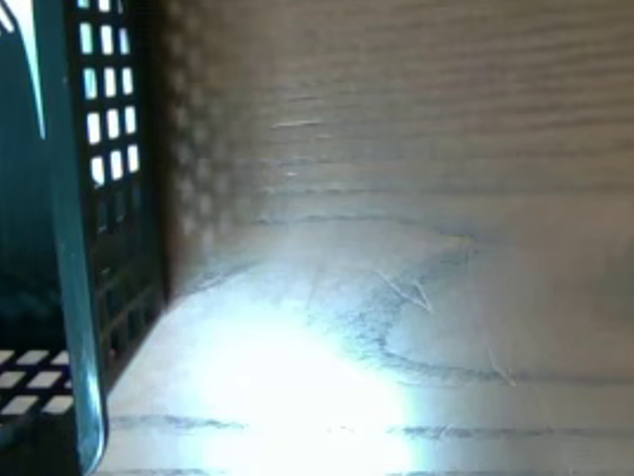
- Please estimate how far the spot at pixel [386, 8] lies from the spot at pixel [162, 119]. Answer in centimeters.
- The estimated distance from the spot at pixel [162, 119] to the spot at pixel [386, 8] is 8.7 cm.
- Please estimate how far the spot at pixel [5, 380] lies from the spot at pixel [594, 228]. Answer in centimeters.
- The estimated distance from the spot at pixel [594, 228] to the spot at pixel [5, 380] is 20.7 cm.
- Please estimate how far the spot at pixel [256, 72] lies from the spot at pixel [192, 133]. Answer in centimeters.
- The estimated distance from the spot at pixel [192, 133] to the spot at pixel [256, 72] is 3.1 cm.
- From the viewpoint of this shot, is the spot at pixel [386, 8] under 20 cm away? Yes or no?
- No.
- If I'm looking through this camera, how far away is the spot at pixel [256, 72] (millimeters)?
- The z-distance from the camera to the spot at pixel [256, 72] is 267 mm.
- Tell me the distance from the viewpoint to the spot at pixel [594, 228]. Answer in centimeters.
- From the viewpoint of this photo, the spot at pixel [594, 228] is 25.8 cm away.
